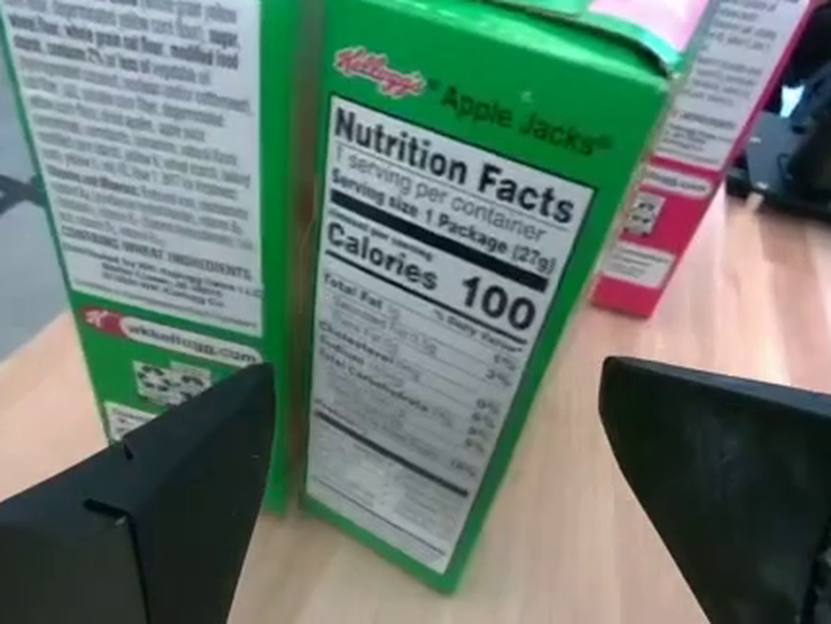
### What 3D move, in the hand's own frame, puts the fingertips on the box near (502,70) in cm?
0.4 centimetres right, 5.4 centimetres up and 2.5 centimetres back

